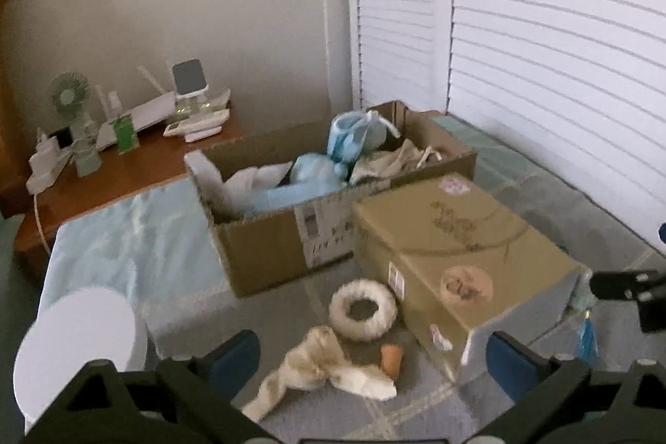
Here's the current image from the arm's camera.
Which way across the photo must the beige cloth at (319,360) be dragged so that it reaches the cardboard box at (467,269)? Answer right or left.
Right
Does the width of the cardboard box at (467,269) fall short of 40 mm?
No
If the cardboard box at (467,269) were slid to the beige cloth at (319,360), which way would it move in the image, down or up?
Down
